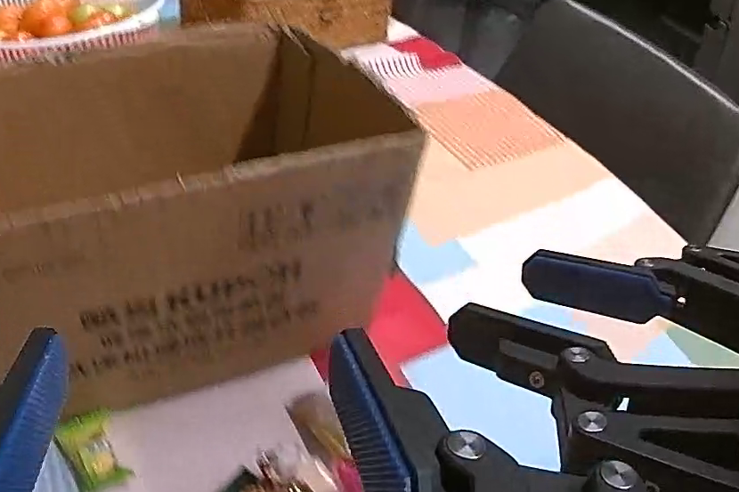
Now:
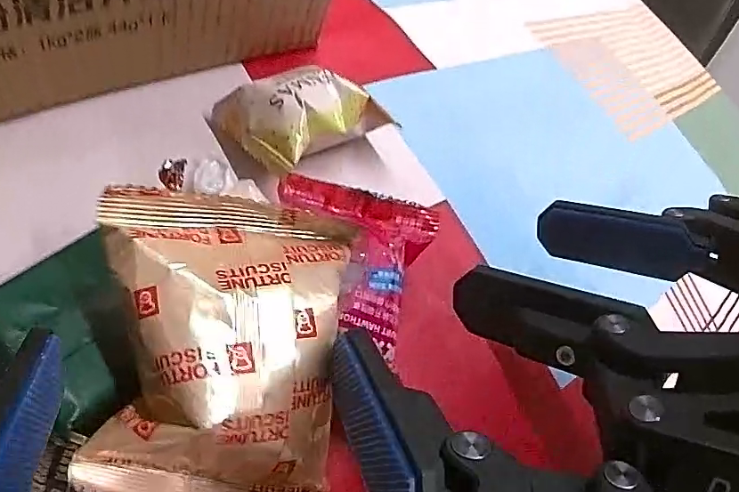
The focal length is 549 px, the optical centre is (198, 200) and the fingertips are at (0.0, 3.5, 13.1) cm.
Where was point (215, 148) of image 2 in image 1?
[292, 431]
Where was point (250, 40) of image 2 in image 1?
[316, 344]
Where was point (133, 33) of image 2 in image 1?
[234, 354]
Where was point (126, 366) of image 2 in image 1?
out of view
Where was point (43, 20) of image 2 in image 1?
[174, 355]
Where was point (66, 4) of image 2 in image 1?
[191, 344]
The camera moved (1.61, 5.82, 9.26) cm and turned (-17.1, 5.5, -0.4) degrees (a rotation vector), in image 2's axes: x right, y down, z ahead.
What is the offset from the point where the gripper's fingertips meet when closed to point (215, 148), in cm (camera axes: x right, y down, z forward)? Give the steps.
Match in image 1: (292, 431)
Lens distortion: too large to triangulate
Depth by eye ≈ 21.3 cm
Right of the camera = (x − centre x) × depth ÷ focal length = (215 − 198) × 21.3 ÷ 549 = 0.7 cm
Down from the camera = (y − centre y) × depth ÷ focal length = (148 − 200) × 21.3 ÷ 549 = -2.0 cm
From the fingertips = (right, down, depth) − fingertips = (0.7, -2.0, 21.3) − (0.0, 3.5, 13.1) = (0.7, -5.5, 8.2) cm
Between the fingers? no
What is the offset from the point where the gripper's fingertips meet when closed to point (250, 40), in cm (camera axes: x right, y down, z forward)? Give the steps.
Match in image 1: (316, 344)
Lens distortion: too large to triangulate
Depth by eye ≈ 23.0 cm
Right of the camera ≈ 2.3 cm
Down from the camera ≈ -6.9 cm
From the fingertips = (right, down, depth) − fingertips = (2.3, -6.9, 23.0) − (0.0, 3.5, 13.1) = (2.3, -10.4, 9.9) cm
Between the fingers? no
